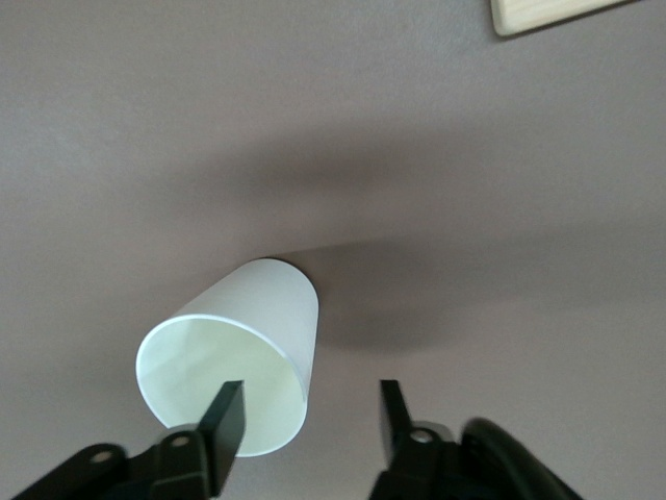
With fingertips that can travel 1 inch in a straight line, would the gripper manage to reach the cup? Return a boolean.
False
Up or down in the image: which way must the wooden cutting board located at [514, 16] move to reach the cup?
down
To get to the cup, must the wooden cutting board located at [514, 16] move right or left in the picture?
left
